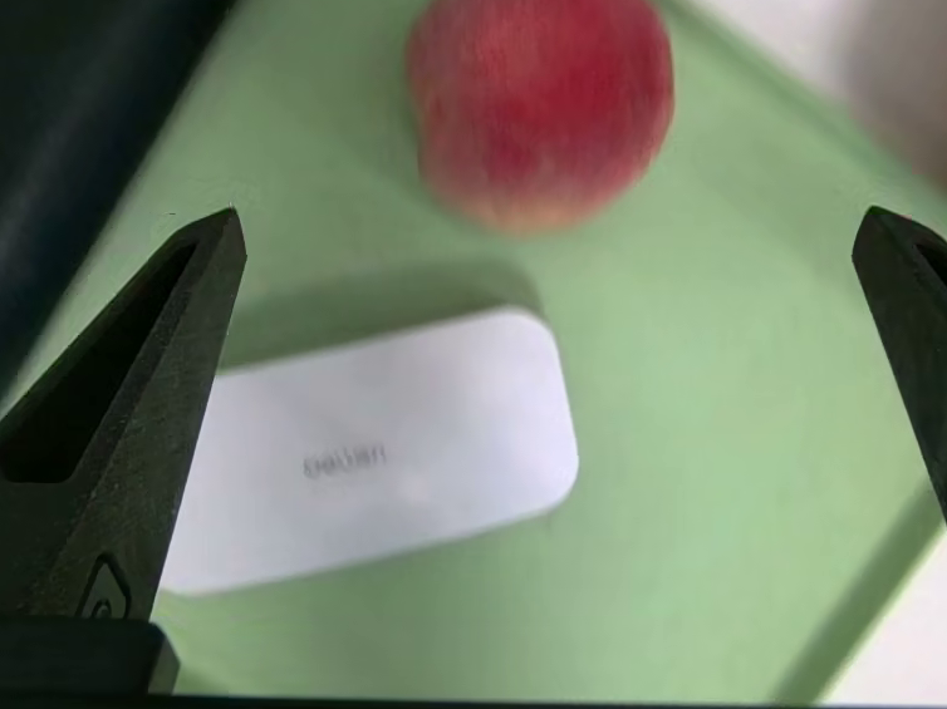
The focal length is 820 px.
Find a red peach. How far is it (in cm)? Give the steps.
Location: (539, 47)
Edges: (415, 104), (670, 71)
Size in pixels = √((670 − 415)² + (104 − 71)²) = 257 px
Actual size ≈ 6.1 cm
Distance = focal length × actual size / size in pixels = 820 × 6.1 / 257 = 19.5 cm
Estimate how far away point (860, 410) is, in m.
0.266
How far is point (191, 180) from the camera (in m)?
0.243
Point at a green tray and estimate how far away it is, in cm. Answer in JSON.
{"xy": [696, 589], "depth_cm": 26.7}
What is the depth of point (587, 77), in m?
0.183
